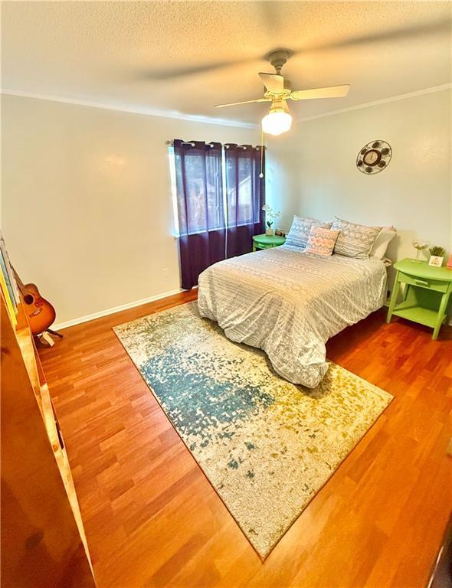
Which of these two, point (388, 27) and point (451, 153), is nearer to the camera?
point (388, 27)

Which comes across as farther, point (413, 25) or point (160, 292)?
point (160, 292)

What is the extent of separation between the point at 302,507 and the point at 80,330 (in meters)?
2.69

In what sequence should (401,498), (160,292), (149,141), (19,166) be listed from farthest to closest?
(160,292), (149,141), (19,166), (401,498)

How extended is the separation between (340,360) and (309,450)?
1002 millimetres

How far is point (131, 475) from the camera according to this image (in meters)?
1.52

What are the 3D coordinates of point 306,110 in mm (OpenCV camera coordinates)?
(966, -2192, 3172)

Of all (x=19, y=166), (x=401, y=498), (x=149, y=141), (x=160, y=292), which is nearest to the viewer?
(x=401, y=498)

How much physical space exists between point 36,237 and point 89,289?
2.45 feet

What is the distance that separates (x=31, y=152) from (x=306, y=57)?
248 centimetres

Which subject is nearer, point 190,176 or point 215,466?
point 215,466

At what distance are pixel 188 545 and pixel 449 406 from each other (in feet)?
6.32

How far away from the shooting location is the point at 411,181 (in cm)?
287

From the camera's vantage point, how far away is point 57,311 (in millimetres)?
2980

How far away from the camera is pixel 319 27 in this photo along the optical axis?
1406 mm

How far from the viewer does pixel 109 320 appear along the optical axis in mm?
3178

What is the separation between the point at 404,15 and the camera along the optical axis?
1.34m

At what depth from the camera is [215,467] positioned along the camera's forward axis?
1.53m

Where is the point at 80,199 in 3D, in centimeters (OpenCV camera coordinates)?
(-156, -101, 285)

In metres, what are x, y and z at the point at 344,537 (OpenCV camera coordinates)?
(0.55, 1.13, 1.23)

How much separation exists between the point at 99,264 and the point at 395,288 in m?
3.32

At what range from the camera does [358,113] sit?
308 cm

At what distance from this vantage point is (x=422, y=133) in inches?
107
